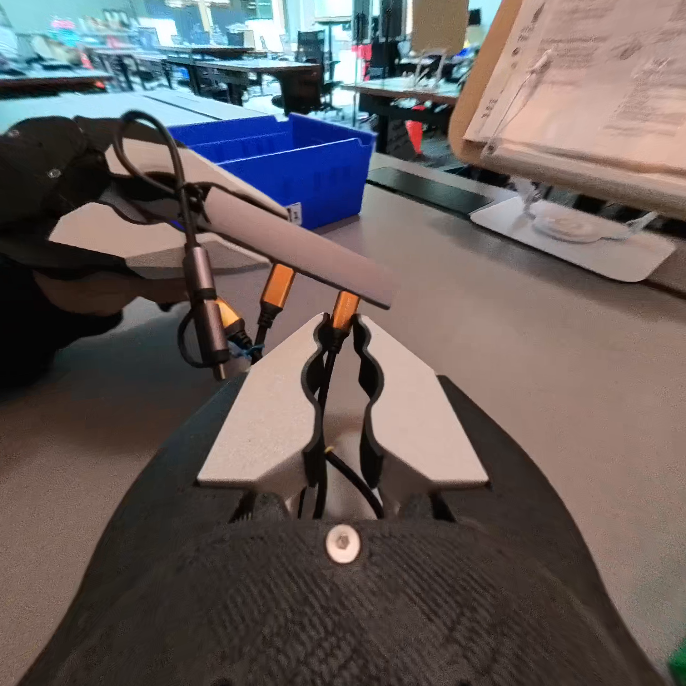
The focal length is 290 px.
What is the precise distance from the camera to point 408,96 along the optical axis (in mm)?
1593

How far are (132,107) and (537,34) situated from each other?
129.7cm

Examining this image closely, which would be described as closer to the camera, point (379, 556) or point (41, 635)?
point (379, 556)

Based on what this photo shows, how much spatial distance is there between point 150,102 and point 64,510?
1.50m

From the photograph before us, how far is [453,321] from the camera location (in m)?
0.28

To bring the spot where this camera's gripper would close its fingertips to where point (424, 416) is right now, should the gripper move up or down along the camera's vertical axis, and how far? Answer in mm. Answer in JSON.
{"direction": "down", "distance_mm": 35}

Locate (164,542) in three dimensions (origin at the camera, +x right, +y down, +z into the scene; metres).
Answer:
(-0.033, 0.037, 0.053)

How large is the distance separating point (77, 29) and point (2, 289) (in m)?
7.08

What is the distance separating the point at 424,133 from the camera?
12.952 feet

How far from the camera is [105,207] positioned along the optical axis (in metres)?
0.14

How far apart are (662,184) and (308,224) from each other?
14.16 inches

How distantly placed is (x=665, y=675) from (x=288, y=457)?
19.8cm

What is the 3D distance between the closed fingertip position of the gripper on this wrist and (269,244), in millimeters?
51

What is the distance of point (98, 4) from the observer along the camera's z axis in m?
4.29

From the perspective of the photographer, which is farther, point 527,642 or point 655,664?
point 655,664

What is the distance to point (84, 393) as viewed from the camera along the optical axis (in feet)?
0.71

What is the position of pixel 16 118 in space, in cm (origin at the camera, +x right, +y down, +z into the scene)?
(-98.3, -67.7, 86.7)

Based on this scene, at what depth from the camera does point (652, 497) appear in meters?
0.17

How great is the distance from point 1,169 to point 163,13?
23.756 feet

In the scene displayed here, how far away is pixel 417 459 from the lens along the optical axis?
0.223 ft

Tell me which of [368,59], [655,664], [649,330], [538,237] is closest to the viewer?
[655,664]

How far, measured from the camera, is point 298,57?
332.1cm

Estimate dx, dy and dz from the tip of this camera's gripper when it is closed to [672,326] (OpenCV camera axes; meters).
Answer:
(0.320, -0.002, 0.126)

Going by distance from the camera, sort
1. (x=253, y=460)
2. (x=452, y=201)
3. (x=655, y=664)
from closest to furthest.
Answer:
1. (x=253, y=460)
2. (x=655, y=664)
3. (x=452, y=201)

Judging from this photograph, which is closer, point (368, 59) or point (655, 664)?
point (655, 664)

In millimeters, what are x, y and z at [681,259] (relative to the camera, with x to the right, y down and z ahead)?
(432, -107, 368)

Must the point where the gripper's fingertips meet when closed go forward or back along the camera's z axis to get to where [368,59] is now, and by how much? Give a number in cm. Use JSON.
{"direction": "forward", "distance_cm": 320.0}
